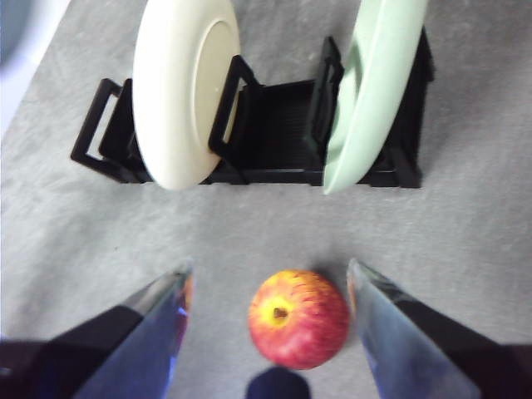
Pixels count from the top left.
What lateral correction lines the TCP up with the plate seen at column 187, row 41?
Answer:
6.2cm to the left.
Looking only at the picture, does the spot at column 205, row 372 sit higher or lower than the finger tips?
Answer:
Lower.
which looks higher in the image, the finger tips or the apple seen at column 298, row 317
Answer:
The finger tips.
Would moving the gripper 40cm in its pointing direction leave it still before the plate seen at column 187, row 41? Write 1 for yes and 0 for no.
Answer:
0
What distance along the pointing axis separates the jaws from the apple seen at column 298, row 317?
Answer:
Approx. 9.6cm.
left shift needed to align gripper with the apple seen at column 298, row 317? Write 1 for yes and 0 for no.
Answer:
0
